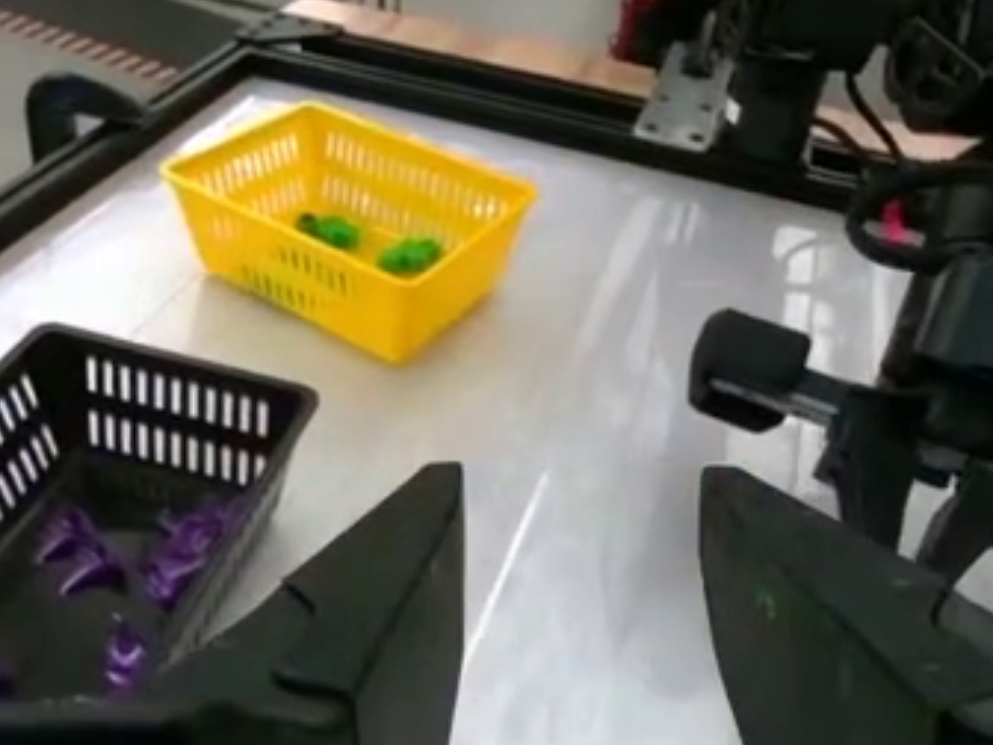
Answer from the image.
[INFO] hand lateral shift for the black basket seen at 131,433: Left by 15.2 cm.
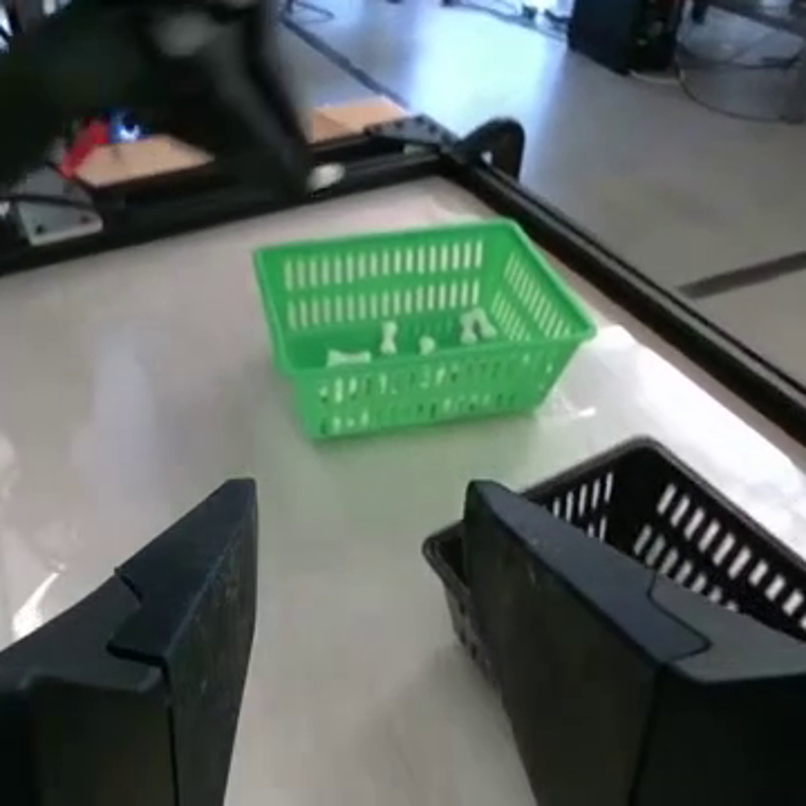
[INFO] hand lateral shift for the green basket seen at 410,278: Right by 4.8 cm.
